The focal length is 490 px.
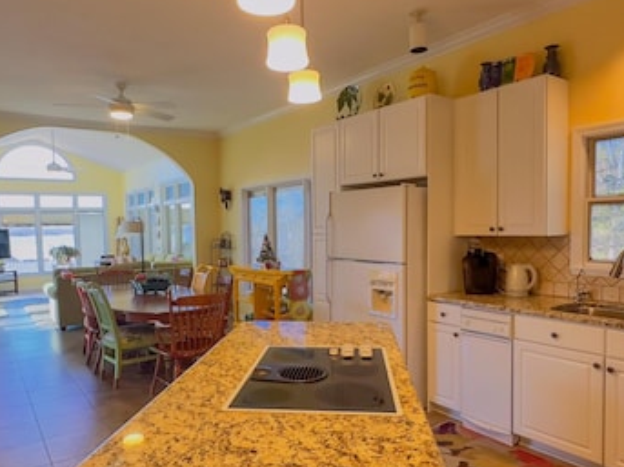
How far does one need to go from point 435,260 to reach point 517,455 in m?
1.35

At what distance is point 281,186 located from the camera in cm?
616

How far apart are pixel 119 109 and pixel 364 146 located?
90.5 inches

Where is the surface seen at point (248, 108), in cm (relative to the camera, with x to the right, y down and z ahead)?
(-76, -147, 587)

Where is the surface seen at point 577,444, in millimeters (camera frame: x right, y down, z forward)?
(1435, 1148, 2670)

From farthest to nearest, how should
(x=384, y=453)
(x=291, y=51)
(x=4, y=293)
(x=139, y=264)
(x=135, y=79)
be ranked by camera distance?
1. (x=4, y=293)
2. (x=139, y=264)
3. (x=135, y=79)
4. (x=291, y=51)
5. (x=384, y=453)

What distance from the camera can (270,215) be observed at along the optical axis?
635cm

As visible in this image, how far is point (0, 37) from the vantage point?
3603 millimetres

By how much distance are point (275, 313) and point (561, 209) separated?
2.82 m

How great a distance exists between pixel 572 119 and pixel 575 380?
1.63 metres

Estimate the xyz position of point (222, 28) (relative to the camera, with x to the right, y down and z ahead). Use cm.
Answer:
(-64, -146, 356)

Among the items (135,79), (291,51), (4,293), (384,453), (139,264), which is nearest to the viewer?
(384,453)

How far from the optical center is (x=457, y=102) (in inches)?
143

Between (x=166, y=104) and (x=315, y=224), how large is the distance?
2.30m

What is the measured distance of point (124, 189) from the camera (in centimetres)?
1275

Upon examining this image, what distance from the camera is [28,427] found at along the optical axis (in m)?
3.38

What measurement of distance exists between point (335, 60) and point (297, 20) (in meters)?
0.93

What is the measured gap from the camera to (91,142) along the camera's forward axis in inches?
411

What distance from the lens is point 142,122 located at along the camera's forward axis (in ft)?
21.7

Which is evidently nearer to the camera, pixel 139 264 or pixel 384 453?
pixel 384 453

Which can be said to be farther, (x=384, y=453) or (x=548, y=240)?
(x=548, y=240)

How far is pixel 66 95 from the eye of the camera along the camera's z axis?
16.8ft

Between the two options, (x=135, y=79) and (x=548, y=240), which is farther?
(x=135, y=79)
